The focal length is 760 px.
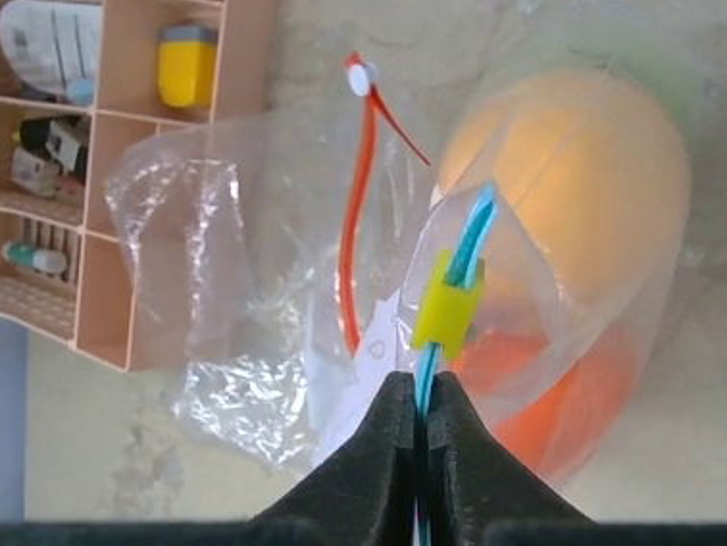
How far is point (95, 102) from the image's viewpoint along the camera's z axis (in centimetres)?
50.9

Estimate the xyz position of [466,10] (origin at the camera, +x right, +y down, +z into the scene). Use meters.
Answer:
(0.059, -0.150, 0.435)

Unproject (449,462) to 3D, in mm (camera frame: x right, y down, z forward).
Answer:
(11, 24, 95)

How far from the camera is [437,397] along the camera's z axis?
4.99 inches

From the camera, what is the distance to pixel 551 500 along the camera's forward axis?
8.0cm

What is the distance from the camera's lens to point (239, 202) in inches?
20.29

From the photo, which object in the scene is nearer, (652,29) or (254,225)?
(652,29)

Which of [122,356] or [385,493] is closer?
[385,493]

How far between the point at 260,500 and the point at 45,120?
38.0cm

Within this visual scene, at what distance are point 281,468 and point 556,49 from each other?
1.086ft

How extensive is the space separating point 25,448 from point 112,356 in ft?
1.079

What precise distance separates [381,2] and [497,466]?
0.426 meters

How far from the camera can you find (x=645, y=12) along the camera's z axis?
0.368 meters

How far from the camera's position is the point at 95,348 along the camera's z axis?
0.528 metres

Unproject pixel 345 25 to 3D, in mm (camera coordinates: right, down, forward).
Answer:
(-11, -158, 493)

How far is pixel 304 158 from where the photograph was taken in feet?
1.681

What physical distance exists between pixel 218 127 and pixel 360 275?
0.139m

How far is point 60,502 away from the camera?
0.732 m

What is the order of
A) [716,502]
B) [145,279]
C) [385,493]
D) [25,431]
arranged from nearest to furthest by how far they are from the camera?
[385,493] < [716,502] < [145,279] < [25,431]

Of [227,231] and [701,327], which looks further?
[227,231]

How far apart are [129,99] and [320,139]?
0.131 metres

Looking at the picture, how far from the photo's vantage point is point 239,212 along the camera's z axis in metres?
0.515

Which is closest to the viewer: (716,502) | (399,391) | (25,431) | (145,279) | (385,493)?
(385,493)
